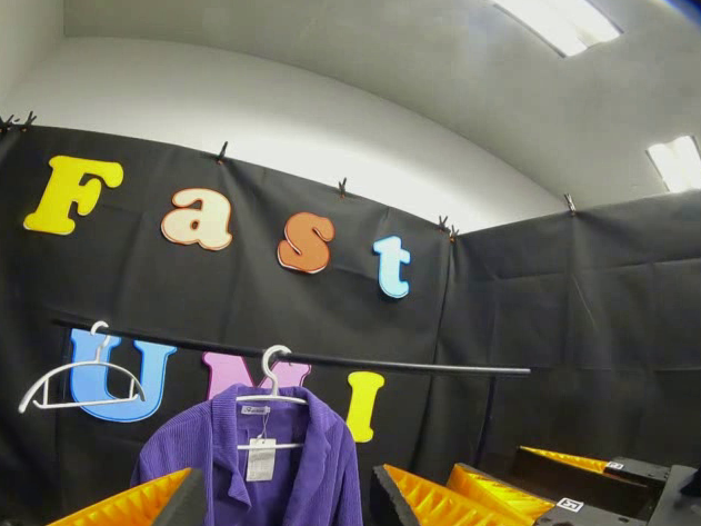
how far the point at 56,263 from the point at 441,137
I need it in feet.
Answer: 7.8
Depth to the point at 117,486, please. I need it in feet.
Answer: 2.2
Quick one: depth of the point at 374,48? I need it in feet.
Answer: 6.1
